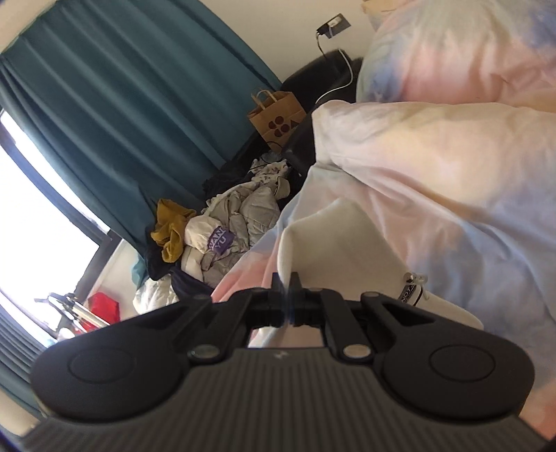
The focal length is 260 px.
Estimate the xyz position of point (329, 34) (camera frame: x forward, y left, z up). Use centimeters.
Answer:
(113.3, -25.7, 98.8)

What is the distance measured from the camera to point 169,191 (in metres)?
1.401

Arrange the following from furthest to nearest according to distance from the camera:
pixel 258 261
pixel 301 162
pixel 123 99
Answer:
pixel 123 99
pixel 301 162
pixel 258 261

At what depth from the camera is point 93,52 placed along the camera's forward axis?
1048mm

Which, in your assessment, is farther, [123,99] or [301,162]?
[123,99]

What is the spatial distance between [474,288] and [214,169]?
151.3 cm

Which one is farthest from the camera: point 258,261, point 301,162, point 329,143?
point 301,162

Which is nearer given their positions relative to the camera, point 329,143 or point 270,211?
point 329,143

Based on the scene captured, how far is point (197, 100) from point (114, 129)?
0.558 meters

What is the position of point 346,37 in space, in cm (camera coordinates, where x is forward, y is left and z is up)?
(111.8, -34.4, 96.3)

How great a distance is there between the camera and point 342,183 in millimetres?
535

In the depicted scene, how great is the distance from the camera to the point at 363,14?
3.061ft

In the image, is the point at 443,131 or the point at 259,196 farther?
the point at 259,196

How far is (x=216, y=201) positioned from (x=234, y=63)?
110.1cm

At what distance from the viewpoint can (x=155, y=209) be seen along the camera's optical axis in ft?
4.348

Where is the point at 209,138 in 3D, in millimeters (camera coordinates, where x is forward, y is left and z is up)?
(1522, 456, 483)

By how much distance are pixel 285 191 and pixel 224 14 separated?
1.399 m

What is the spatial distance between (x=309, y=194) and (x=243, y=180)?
81.2 centimetres

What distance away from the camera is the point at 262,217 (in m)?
1.051

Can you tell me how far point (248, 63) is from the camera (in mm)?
1604

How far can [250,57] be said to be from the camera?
62.71 inches

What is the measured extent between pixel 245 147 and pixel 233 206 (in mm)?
649

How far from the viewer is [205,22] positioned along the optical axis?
1389mm
